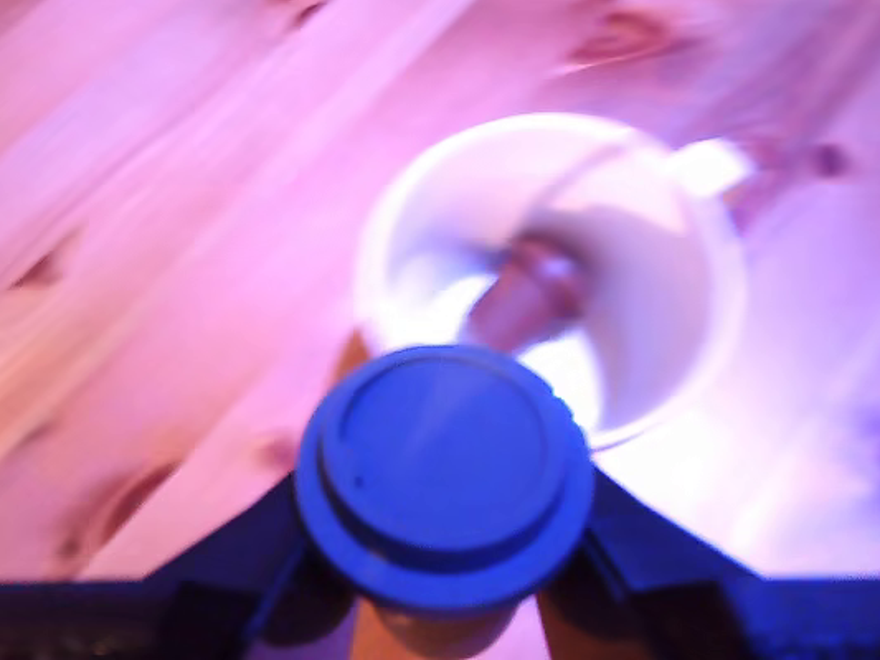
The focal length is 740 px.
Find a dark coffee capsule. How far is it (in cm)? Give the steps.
Position in the image: (443, 471)
Edges: (294, 479), (593, 479)
Span in the image = 593 - 294 = 299 px
True span ≈ 3.3 cm
Depth = focal length × true span / span in the image = 740 × 3.3 / 299 = 8.2 cm
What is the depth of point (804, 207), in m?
0.257
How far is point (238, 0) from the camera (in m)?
0.306
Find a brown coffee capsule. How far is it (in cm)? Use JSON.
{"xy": [534, 296], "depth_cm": 22.1}
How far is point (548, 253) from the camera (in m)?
0.223
